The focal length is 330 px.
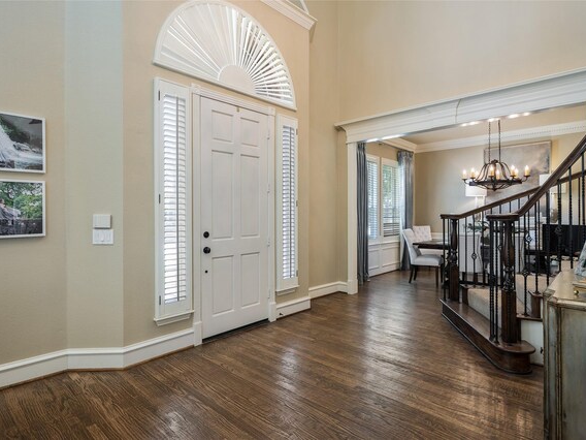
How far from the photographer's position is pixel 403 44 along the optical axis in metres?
4.78

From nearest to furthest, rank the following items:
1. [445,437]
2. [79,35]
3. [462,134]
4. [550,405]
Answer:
[550,405] → [445,437] → [79,35] → [462,134]

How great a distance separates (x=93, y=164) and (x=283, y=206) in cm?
217

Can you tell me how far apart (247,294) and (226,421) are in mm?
1788

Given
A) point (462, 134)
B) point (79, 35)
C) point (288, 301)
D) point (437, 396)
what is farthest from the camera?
point (462, 134)

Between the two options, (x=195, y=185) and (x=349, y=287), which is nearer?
(x=195, y=185)

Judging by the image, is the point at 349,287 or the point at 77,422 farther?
the point at 349,287

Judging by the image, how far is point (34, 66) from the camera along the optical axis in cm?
264

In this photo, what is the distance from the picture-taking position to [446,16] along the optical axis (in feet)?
14.4

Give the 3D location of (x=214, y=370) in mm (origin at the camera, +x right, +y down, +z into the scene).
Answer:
(-680, 1294, 2801)

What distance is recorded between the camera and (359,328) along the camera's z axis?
378cm

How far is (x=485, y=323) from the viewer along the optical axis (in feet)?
10.9

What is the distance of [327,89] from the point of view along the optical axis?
17.4 feet

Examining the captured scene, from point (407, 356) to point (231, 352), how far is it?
1.66m

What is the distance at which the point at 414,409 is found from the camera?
7.20 feet

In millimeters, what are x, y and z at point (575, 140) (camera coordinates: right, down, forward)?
(5426, -1517, 6249)

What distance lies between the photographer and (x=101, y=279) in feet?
9.33

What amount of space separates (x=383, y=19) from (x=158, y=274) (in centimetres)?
486

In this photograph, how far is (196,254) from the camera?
10.9ft

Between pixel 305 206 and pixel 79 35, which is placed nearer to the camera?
pixel 79 35

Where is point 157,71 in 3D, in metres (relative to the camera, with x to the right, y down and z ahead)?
(-1.28, -1.39, 3.06)

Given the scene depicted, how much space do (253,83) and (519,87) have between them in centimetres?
306

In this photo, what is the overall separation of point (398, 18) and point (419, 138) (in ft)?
11.1
